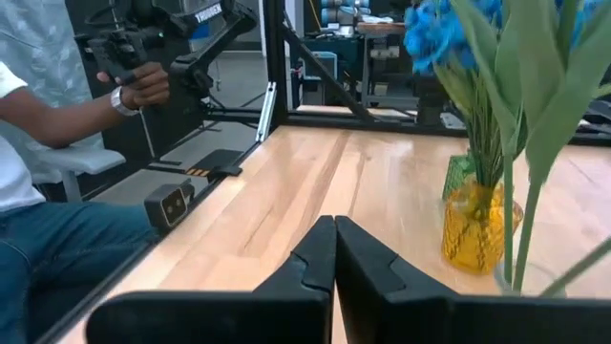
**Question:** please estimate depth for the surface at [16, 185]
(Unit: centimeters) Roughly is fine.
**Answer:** about 75cm

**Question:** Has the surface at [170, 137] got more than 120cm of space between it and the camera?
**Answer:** yes

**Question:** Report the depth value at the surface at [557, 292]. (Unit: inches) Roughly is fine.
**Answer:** about 7in

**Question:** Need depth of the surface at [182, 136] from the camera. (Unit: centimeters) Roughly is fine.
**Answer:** about 297cm

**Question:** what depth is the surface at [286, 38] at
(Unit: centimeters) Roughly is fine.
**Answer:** about 68cm

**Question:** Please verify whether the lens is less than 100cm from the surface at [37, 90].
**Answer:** no

